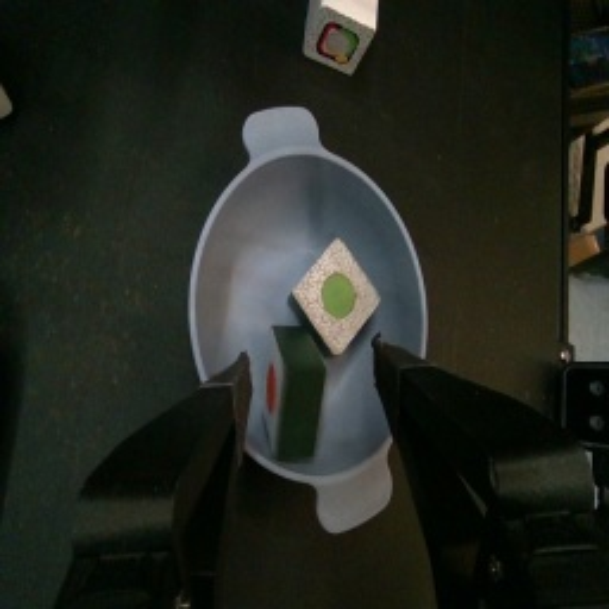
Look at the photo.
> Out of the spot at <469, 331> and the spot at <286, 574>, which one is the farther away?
the spot at <469, 331>
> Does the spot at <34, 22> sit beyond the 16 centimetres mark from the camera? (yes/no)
yes
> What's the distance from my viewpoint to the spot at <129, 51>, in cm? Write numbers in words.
twenty-one centimetres
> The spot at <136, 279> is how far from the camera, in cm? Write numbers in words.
twenty centimetres
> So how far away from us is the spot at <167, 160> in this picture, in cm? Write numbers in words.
twenty-one centimetres
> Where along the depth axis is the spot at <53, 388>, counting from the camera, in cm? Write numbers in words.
eighteen centimetres
